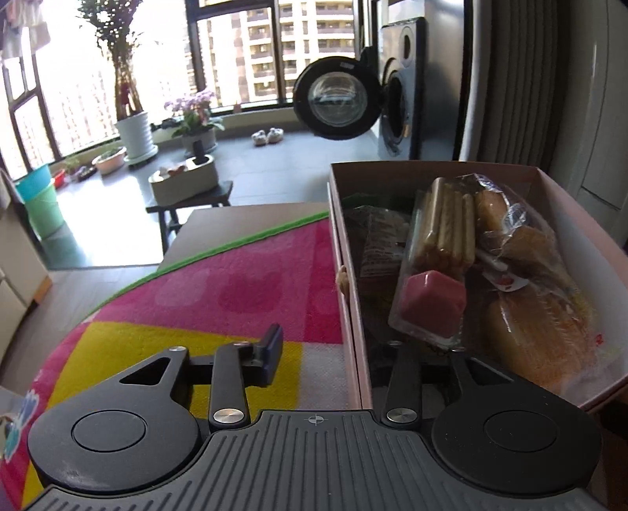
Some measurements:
the spot at (418, 24) distance to camera - 76.2cm.
sensor-to-spot at (204, 401) distance - 13.6cm.
line length the spot at (204, 401) to the spot at (418, 24) - 119.9cm.
range the spot at (93, 172) to the spot at (282, 127) - 187.8cm.
the spot at (327, 70) distance from viewpoint - 134.6cm.
d(the spot at (424, 124), the spot at (327, 70)) - 71.5cm.
the spot at (93, 172) depth estimate - 212.9cm.
the spot at (282, 127) depth - 222.8cm.
